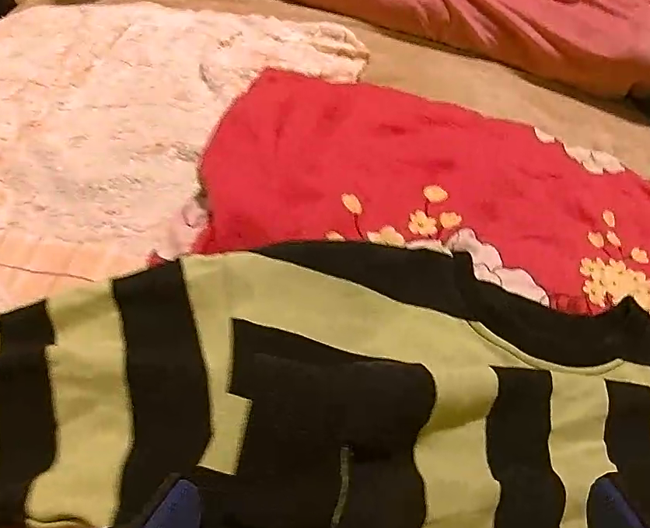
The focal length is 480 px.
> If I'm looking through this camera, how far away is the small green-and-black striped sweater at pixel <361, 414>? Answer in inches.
8.3 inches
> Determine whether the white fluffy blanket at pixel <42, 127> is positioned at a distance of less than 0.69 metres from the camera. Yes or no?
yes
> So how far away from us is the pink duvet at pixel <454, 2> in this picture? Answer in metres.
0.636 metres
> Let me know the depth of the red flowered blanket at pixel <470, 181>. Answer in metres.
0.392 metres
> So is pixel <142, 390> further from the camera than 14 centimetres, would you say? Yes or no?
yes
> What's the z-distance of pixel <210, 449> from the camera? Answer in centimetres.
20.3 centimetres
